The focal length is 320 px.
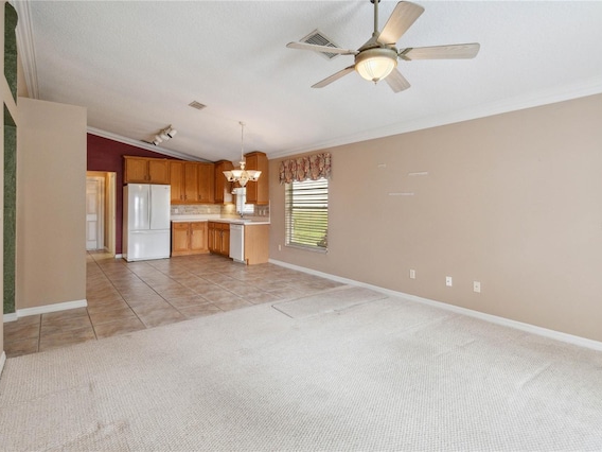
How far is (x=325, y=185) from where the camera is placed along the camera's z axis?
227 inches

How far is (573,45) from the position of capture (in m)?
2.51

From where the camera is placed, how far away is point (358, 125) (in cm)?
466

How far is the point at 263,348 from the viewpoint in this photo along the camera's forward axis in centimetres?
284

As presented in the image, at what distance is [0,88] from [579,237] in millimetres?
4963

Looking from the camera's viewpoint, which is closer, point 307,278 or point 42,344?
point 42,344

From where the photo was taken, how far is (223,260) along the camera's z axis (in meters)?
7.42

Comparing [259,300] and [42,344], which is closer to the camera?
[42,344]

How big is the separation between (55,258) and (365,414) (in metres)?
3.87

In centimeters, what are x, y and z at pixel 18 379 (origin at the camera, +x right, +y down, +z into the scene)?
(-201, 109, 226)

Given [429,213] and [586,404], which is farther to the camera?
[429,213]

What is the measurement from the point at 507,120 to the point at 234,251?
5556mm

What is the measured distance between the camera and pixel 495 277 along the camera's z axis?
11.6 feet

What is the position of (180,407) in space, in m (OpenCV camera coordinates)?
(-0.74, 1.13, 1.97)

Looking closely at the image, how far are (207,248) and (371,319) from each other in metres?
5.95

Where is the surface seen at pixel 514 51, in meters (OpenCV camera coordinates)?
(1.78, -1.46, 2.67)

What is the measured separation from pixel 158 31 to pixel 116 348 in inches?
115

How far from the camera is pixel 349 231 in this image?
526 cm

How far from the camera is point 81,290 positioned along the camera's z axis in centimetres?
394

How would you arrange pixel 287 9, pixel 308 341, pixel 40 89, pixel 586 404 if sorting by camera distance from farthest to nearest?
pixel 40 89
pixel 308 341
pixel 287 9
pixel 586 404

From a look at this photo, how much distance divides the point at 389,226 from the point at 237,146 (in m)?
3.86

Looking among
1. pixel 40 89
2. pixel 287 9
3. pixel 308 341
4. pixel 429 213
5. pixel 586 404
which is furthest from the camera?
pixel 40 89

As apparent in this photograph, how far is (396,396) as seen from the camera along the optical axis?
84.3 inches
